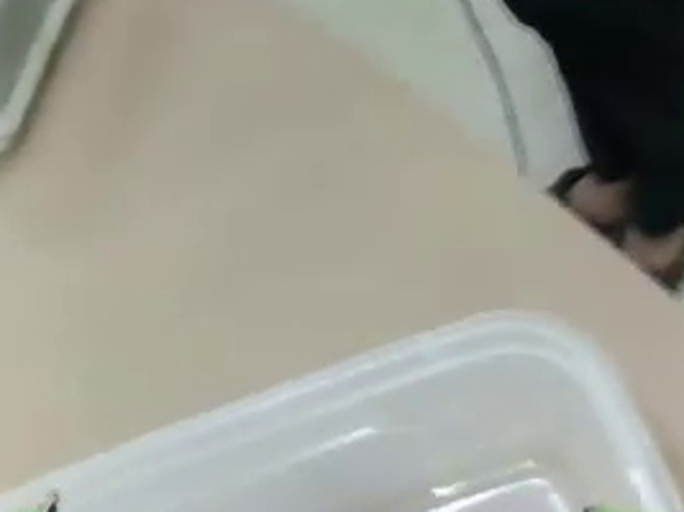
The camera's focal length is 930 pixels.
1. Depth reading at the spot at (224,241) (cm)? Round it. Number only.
46
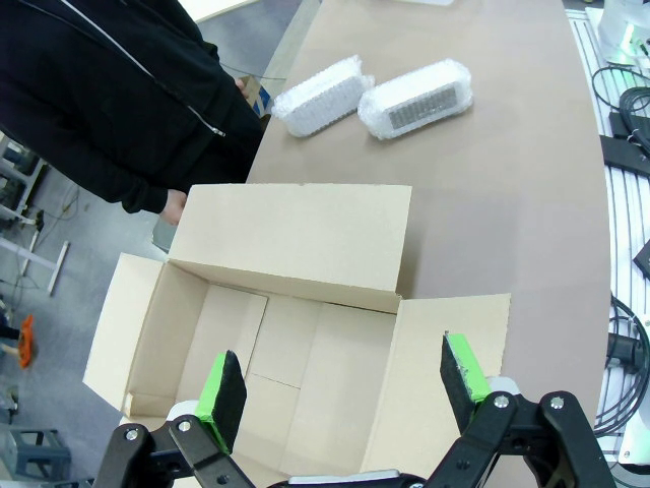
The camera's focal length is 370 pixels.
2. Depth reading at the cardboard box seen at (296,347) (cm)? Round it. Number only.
49
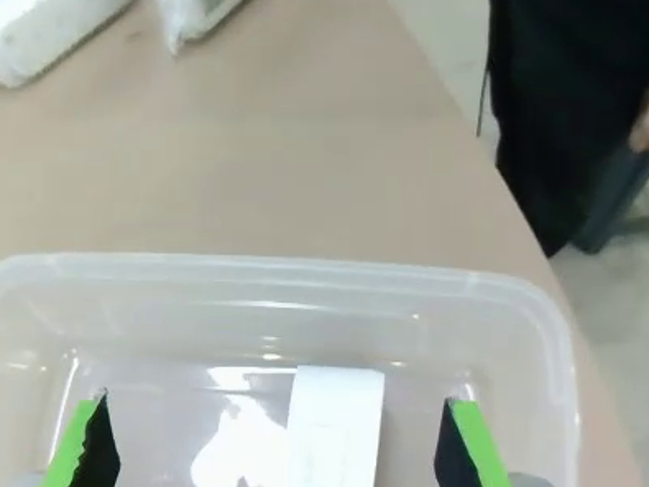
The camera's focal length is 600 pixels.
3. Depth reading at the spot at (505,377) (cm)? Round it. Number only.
35
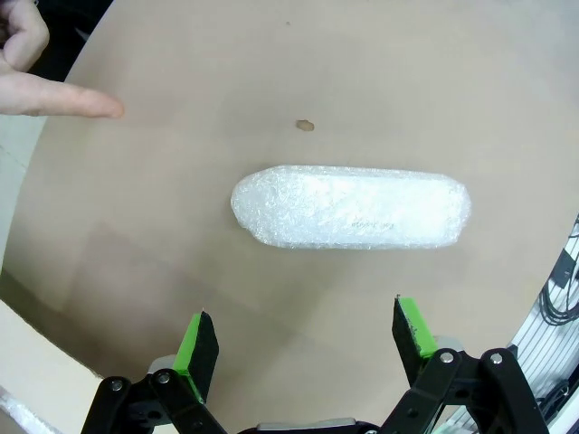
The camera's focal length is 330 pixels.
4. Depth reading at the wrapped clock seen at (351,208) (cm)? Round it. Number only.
21
